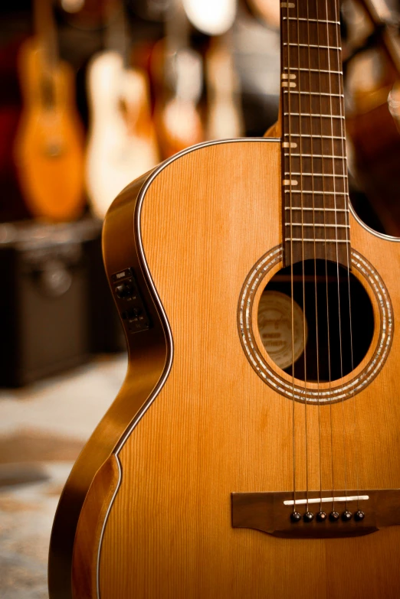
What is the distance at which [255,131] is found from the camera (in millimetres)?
2100

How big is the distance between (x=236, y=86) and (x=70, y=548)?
310 cm

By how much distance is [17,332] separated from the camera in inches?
104

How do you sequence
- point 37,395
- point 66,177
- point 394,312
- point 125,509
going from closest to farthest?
1. point 125,509
2. point 394,312
3. point 37,395
4. point 66,177

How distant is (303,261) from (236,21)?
9.79ft

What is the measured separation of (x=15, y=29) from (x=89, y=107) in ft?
1.68

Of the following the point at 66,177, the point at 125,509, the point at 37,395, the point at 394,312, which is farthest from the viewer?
the point at 66,177

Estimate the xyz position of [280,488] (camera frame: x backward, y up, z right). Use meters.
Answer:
(-0.78, -0.23, 0.10)

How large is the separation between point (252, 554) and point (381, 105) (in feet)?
4.69

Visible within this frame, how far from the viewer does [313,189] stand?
852mm

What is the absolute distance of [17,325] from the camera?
2.64 meters

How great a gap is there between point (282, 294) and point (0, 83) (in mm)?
2638

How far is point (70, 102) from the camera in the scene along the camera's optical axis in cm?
315

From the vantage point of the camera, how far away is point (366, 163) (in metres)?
1.86

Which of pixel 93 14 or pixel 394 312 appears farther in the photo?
pixel 93 14

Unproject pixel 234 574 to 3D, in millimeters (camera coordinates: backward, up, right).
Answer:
(-741, -321, 40)

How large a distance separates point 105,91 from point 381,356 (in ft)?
8.95

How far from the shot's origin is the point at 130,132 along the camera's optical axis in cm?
323

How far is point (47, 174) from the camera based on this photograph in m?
3.01

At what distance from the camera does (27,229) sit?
9.45ft

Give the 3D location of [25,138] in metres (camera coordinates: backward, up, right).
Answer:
(-2.98, 0.76, -0.82)

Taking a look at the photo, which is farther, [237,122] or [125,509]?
[237,122]
